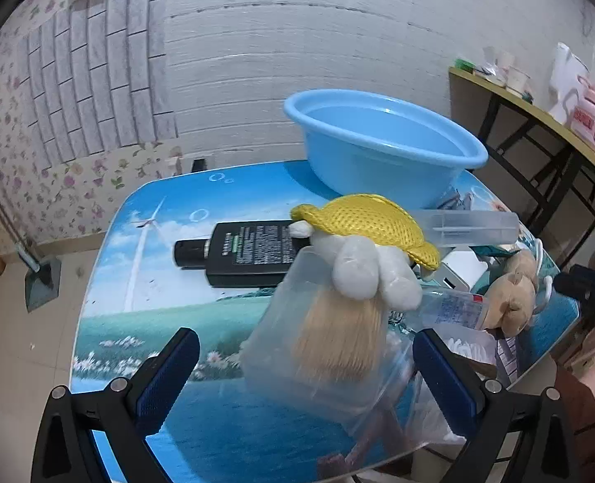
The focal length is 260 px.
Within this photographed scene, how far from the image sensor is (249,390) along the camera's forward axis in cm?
14.0

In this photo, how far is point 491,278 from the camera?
0.689 ft

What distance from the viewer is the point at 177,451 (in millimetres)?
104

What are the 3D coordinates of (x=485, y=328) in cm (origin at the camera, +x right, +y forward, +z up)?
(15.5, 15.8, -6.9)

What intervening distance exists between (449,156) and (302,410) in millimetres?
226

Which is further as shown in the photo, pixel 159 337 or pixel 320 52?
pixel 320 52

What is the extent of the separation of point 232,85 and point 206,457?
0.793 m

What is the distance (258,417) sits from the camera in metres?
0.127

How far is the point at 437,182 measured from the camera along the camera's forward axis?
0.224m

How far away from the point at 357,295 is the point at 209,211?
20.7 cm

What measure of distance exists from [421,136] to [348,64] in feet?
1.487

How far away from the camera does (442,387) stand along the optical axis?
6.9cm

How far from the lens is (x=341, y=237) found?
149 millimetres

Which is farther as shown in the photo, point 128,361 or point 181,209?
point 181,209

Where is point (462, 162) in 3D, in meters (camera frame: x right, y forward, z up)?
(0.146, 0.185, 0.073)

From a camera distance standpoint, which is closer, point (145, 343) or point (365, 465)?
point (365, 465)

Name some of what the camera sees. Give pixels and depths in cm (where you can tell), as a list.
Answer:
- yellow mesh hat (370, 228)
- table (210, 421): 12.3 cm
- clear plastic bag (303, 344)
- black bottle (242, 254): 19.3 cm

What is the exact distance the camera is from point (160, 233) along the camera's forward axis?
243 millimetres
